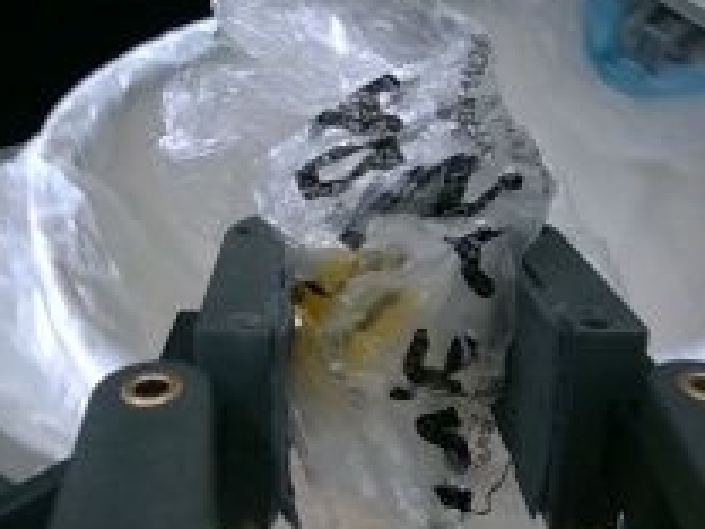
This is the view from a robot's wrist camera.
Q: Compare the depth of the surface at (466, 272) and the surface at (574, 83). Which is farther? Return JSON.
A: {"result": "surface at (574, 83)"}
Q: The surface at (408, 466) — depth? In cm, please. Return JSON.
A: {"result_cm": 9.8}
Q: Which one is closer up, the surface at (584, 18) or the surface at (174, 452)? Return JSON.
A: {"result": "surface at (174, 452)"}
Q: How much distance separates the camera from the surface at (255, 300)? In cm, please. Return JSON.
A: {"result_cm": 8.1}
Q: Could you estimate how far the surface at (232, 371) is from the camera? In cm, please. Return JSON.
A: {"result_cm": 7.7}
Q: How far apart are the surface at (574, 83) and the surface at (232, 371) in real space, point to point? In cm, please. Return JSON.
A: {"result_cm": 20.5}
